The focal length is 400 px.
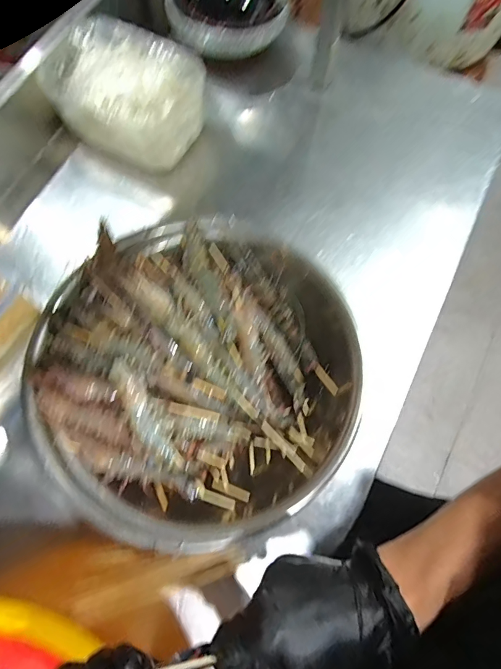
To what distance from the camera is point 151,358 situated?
42.3 cm

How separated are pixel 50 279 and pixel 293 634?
0.540m

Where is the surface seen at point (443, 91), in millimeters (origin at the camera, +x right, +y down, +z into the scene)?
(311, -391, 639)

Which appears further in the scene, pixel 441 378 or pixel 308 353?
pixel 441 378

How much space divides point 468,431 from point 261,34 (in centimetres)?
126.2

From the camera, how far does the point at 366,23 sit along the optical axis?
2.387ft

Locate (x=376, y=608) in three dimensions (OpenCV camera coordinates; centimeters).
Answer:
(8.4, 18.2, 26.5)

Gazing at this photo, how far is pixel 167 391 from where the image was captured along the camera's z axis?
16.64 inches

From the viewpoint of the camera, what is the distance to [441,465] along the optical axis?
127.1 cm

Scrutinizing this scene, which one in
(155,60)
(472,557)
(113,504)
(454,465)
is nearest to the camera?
(472,557)

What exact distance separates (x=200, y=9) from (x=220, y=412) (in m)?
0.659

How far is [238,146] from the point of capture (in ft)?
2.096

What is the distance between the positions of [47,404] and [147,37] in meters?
0.559

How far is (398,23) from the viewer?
70.2 centimetres

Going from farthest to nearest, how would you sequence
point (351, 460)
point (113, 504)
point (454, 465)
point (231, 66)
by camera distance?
point (454, 465)
point (231, 66)
point (351, 460)
point (113, 504)

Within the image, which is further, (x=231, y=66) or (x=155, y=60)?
(x=231, y=66)

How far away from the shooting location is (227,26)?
2.126ft

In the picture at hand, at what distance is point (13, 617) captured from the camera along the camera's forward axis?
333mm

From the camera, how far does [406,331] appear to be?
1.910 ft

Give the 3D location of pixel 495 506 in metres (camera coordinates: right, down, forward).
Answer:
(0.184, 0.130, 0.300)

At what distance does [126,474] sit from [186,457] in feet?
0.208

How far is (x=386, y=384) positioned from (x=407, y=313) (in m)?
0.116
